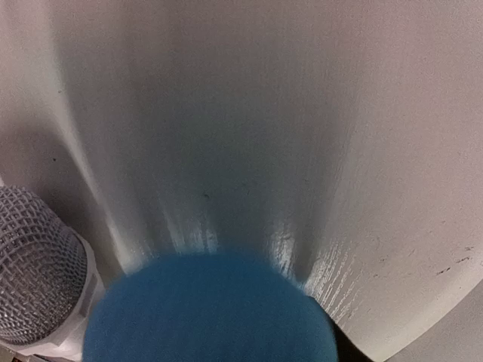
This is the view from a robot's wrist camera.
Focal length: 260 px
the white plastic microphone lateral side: Left.
